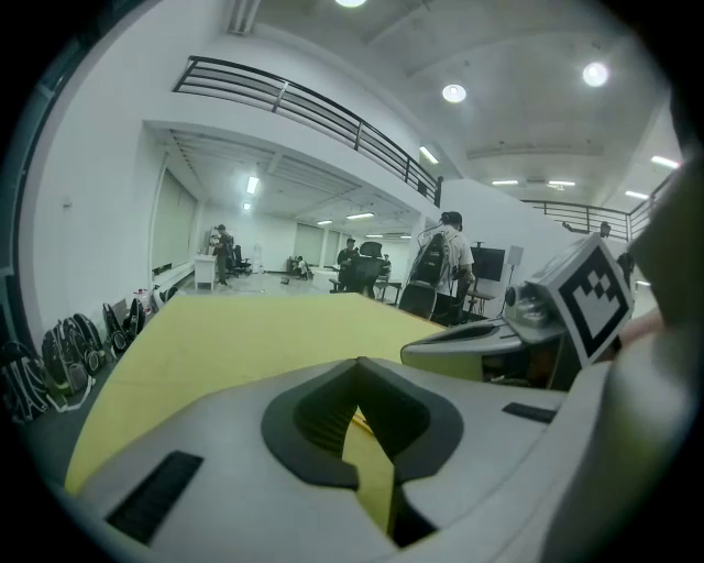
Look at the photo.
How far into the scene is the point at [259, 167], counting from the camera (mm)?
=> 2464 mm
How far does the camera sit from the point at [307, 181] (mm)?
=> 3006 mm
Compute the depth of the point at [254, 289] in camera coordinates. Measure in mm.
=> 3793 mm
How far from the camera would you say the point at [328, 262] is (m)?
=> 6.168 m
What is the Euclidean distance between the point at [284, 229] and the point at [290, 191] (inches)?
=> 99.2 in
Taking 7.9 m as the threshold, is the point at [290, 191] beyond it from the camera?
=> no
